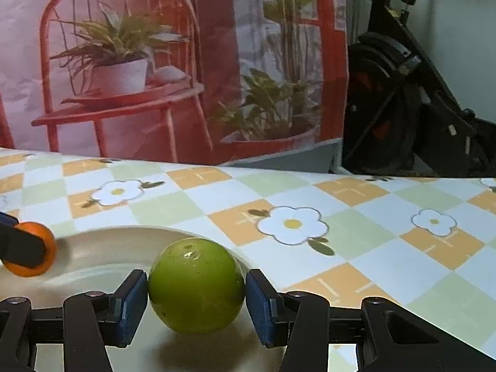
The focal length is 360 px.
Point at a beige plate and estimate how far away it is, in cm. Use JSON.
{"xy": [94, 260], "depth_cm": 23.9}
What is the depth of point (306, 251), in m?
0.245
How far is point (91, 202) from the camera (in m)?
0.350
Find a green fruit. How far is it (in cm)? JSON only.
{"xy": [195, 279], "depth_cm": 13.1}
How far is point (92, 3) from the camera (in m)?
0.758
